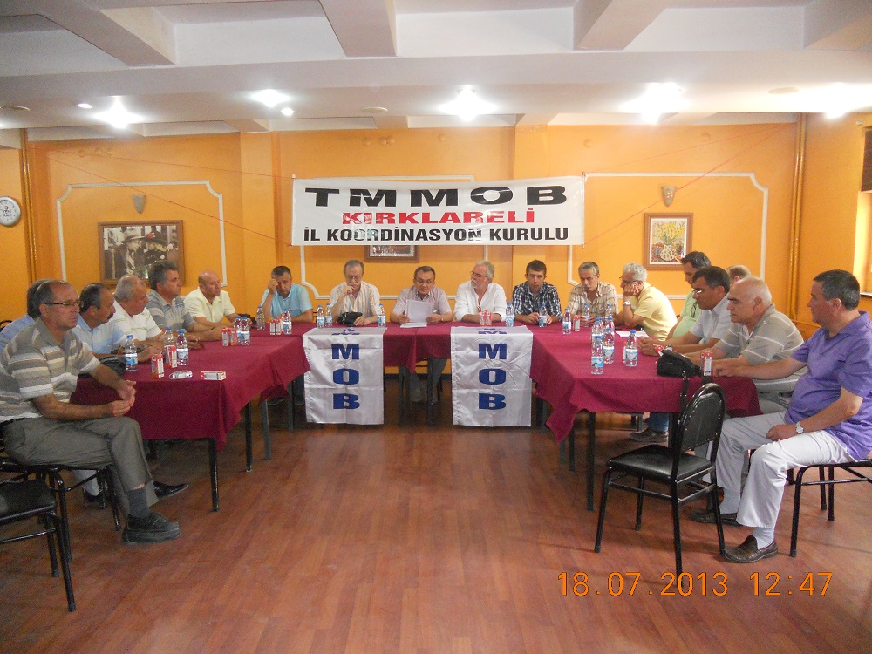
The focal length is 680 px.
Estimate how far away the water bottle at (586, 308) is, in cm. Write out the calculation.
Opposite edges: (586, 298), (585, 323)
Real size ≈ 22.9 cm
Size in the image = √((586 − 585)² + (323 − 298)²) = 25 px
Depth = focal length × real size ÷ size in the image = 680 × 22.9 ÷ 25 = 622.9 cm
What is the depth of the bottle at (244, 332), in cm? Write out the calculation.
Opposite edges: (243, 315), (243, 345)
Real size ≈ 22.4 cm
Size in the image = 345 − 315 = 30 px
Depth = focal length × real size ÷ size in the image = 680 × 22.4 ÷ 30 = 507.7 cm
